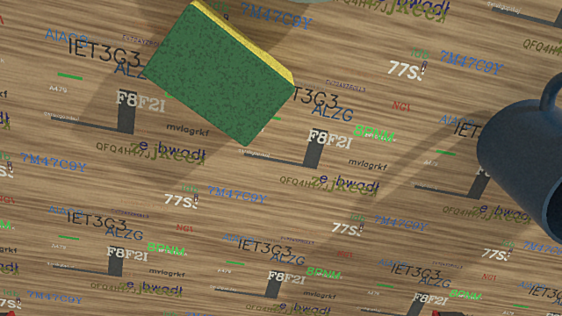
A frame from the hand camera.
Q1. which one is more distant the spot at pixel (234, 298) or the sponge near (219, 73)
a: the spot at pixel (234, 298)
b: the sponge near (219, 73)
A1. a: the spot at pixel (234, 298)

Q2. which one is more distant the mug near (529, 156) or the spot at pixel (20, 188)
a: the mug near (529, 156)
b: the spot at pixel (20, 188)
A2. b: the spot at pixel (20, 188)

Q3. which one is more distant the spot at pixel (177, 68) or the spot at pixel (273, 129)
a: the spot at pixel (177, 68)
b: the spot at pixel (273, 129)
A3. b: the spot at pixel (273, 129)

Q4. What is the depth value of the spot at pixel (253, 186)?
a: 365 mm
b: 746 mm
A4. a: 365 mm

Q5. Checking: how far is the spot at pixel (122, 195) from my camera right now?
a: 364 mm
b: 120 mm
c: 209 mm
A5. a: 364 mm

